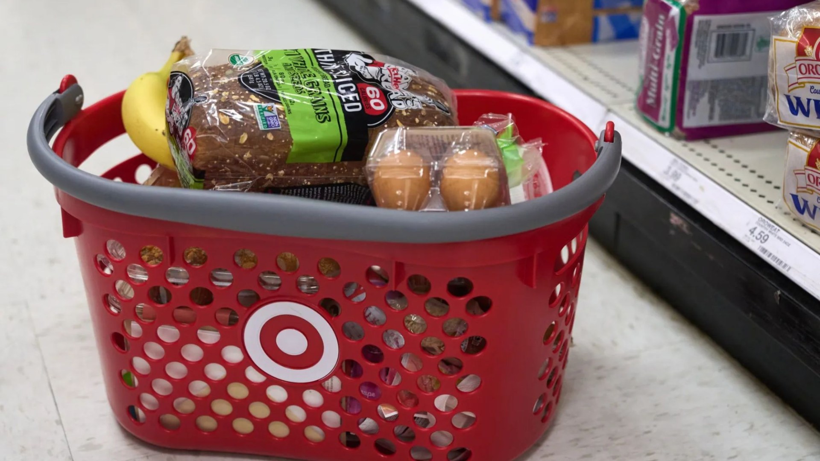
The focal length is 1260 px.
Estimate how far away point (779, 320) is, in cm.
123.2
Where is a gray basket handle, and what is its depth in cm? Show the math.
Pixel: (306, 211)
Endpoints: (35, 166), (593, 202)
Size in pixels = √((593 − 35)² + (202 − 166)²) = 559 px
Actual size ≈ 44.8 cm
Depth = focal length × actual size ÷ size in pixels = 1260 × 44.8 ÷ 559 = 101.0 cm
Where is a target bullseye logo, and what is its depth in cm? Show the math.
Pixel: (291, 342)
Endpoints: (247, 322), (335, 362)
Size in pixels = √((335 − 247)² + (362 − 322)²) = 97 px
Actual size ≈ 8.4 cm
Depth = focal length × actual size ÷ size in pixels = 1260 × 8.4 ÷ 97 = 109.1 cm
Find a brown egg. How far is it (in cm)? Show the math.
Pixel: (470, 181)
Endpoints: (459, 210), (481, 152)
Size in pixels = √((481 − 459)² + (210 − 152)²) = 62 px
Actual size ≈ 5.0 cm
Depth = focal length × actual size ÷ size in pixels = 1260 × 5.0 ÷ 62 = 101.6 cm
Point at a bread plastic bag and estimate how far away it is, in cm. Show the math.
Pixel: (294, 117)
Endpoints: (168, 129), (453, 103)
Size in pixels = √((453 − 168)² + (129 − 103)²) = 286 px
Actual size ≈ 24.7 cm
Depth = focal length × actual size ÷ size in pixels = 1260 × 24.7 ÷ 286 = 108.8 cm
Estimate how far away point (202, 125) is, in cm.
106.9
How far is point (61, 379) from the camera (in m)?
1.293
